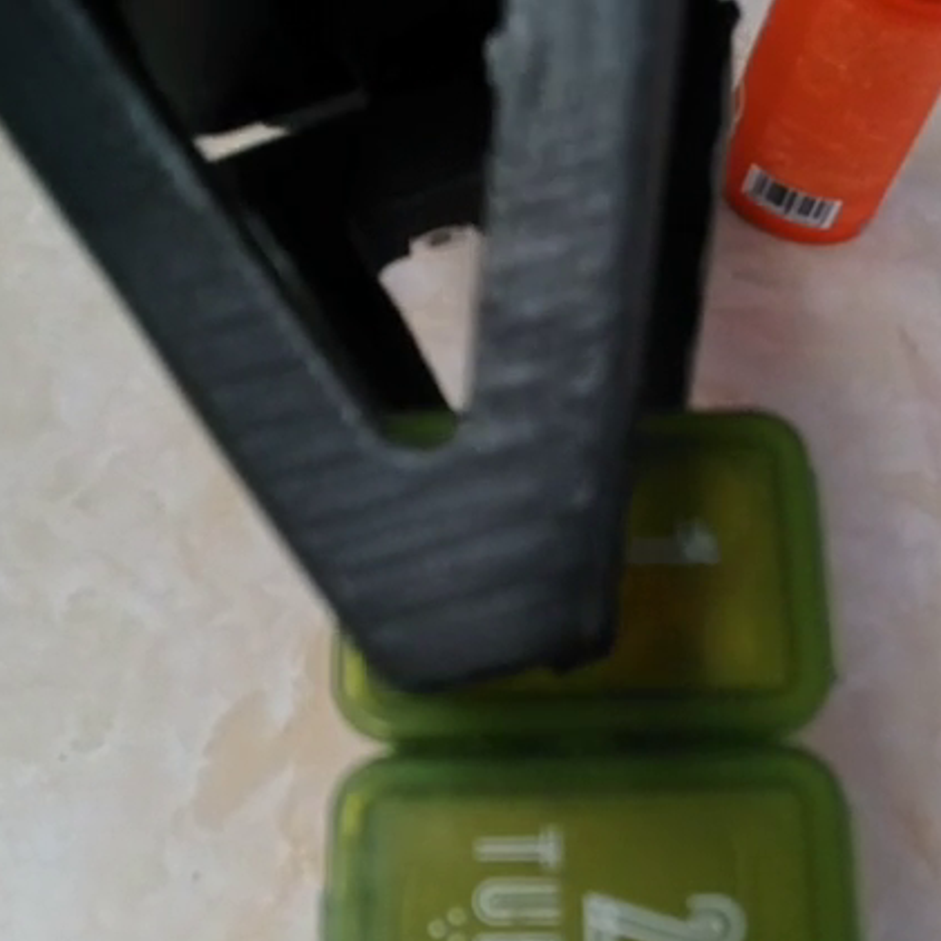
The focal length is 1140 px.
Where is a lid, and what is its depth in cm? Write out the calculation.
Pixel: (584, 908)
Opposite edges: (325, 906), (854, 906)
Span in pixels = 854 - 325 = 529 px
True span ≈ 4.0 cm
Depth = focal length * true span / span in pixels = 1140 * 4.0 / 529 = 8.6 cm
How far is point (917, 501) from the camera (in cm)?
28.8
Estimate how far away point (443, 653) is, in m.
0.07
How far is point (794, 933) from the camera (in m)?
0.08
